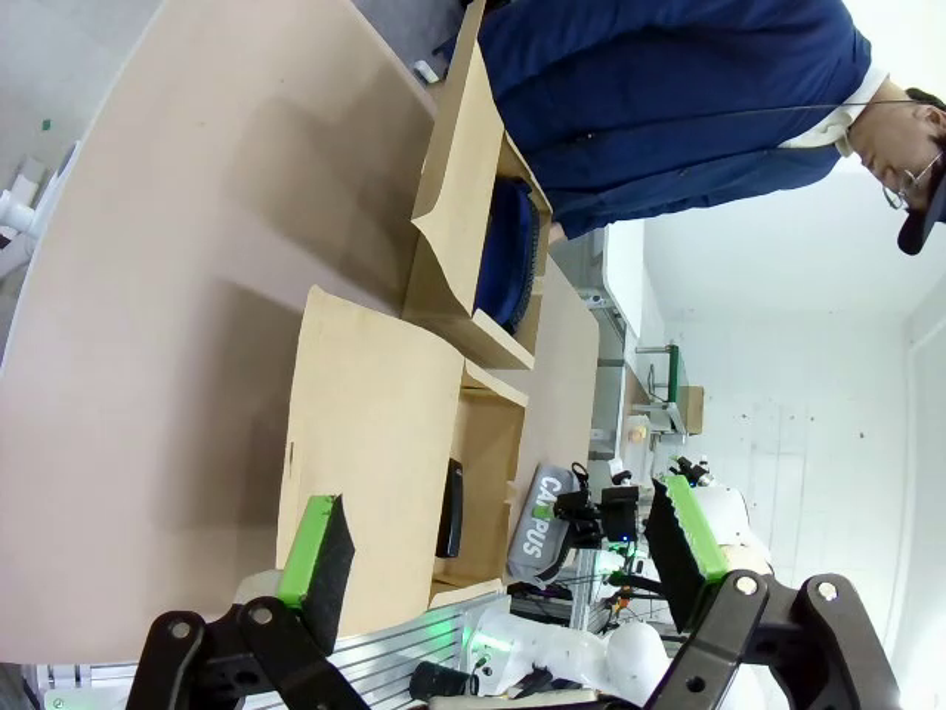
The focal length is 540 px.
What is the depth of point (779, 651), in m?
0.089
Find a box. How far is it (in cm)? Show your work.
Position in the image: (389, 403)
Opposite edges: (378, 629), (418, 327)
Span in pixels = √((418 - 378)² + (629 - 327)²) = 305 px
Real span ≈ 24.5 cm
Depth = focal length × real span / span in pixels = 540 × 24.5 / 305 = 43.4 cm
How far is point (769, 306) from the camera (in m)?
3.307
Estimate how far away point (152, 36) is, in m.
0.276
